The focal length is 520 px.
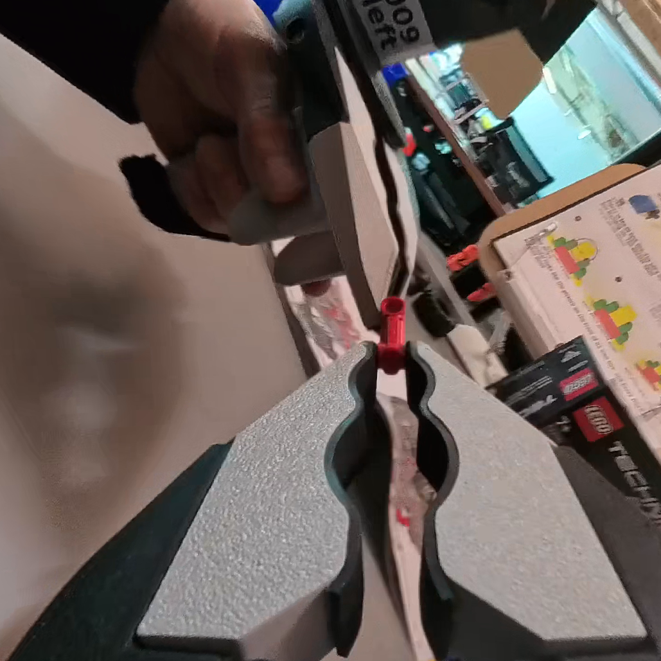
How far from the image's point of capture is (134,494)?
0.199 m

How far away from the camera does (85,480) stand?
18.9cm

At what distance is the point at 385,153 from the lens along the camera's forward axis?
0.214m

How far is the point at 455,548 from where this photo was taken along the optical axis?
7.0 cm

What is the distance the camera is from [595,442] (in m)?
0.399

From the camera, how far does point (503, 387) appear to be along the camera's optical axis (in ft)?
1.636

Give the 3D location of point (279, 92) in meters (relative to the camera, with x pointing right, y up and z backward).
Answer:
(-0.015, 0.082, -0.201)

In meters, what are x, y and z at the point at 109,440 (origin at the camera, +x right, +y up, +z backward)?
(-0.082, -0.045, -0.206)

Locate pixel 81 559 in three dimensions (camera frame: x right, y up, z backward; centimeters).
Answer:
(-7.9, -7.6, -17.0)

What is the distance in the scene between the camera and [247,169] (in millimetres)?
202

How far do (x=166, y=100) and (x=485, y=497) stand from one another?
0.229 m

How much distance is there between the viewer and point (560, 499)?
0.076 m

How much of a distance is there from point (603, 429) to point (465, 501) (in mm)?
384

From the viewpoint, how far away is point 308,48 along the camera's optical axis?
179 millimetres
